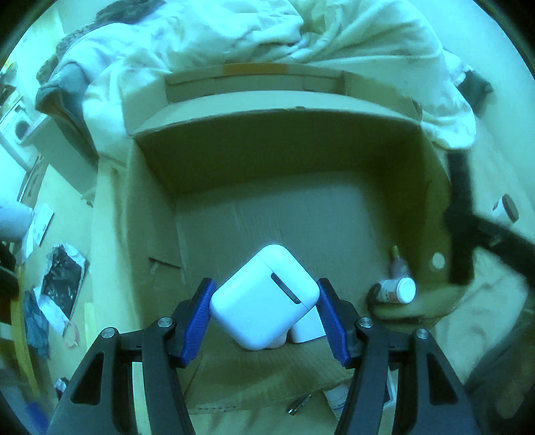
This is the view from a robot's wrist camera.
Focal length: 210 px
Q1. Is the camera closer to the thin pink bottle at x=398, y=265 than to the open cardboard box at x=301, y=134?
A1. no

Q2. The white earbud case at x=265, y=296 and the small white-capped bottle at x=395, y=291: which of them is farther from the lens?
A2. small white-capped bottle

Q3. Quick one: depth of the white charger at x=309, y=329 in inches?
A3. 6.5

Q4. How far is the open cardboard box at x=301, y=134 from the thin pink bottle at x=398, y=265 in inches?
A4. 7.3

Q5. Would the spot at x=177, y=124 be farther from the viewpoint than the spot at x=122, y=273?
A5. no

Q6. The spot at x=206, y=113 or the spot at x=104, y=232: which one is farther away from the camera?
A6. spot at x=104, y=232

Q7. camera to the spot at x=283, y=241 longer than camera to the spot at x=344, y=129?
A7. yes

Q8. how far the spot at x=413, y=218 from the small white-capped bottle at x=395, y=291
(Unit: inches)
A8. 3.9

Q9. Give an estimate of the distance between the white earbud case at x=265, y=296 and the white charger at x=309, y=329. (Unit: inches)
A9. 3.9

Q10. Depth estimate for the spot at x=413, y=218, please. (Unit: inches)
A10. 8.2

